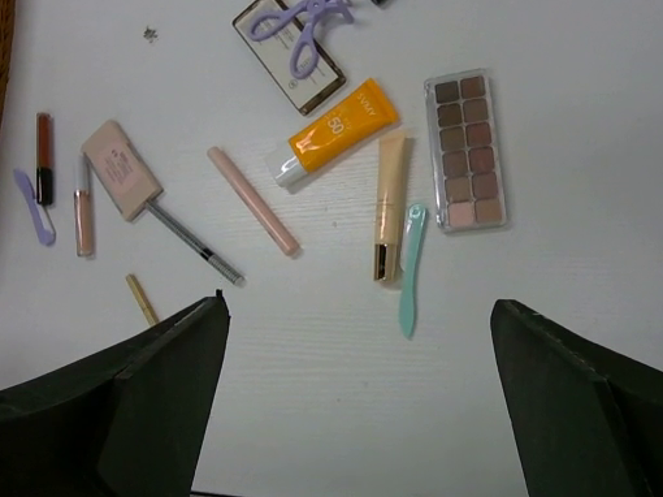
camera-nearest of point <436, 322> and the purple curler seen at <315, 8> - point <436, 322>
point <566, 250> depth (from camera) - 0.36 m
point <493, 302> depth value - 0.37 m
